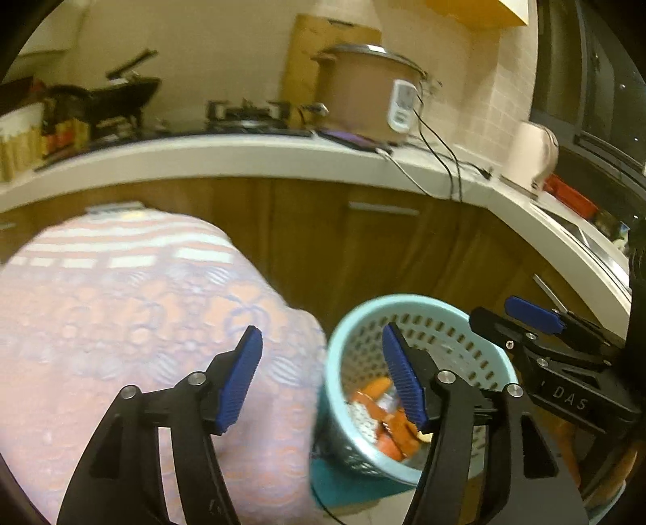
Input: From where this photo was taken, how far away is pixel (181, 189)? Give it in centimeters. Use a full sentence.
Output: Pixel (181, 189) sits 34.1 cm from the camera.
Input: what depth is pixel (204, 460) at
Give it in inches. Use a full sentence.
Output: The distance from the camera to pixel (204, 460) is 1.7 in.
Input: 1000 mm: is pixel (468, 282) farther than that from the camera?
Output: nope
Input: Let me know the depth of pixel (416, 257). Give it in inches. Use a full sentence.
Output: Measured from the camera, pixel (416, 257) is 20.7 in away.
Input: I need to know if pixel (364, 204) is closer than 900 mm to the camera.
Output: yep
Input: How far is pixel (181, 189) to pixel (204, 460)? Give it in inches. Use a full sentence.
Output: The actual distance between pixel (181, 189) and pixel (204, 460) is close to 15.7 in.
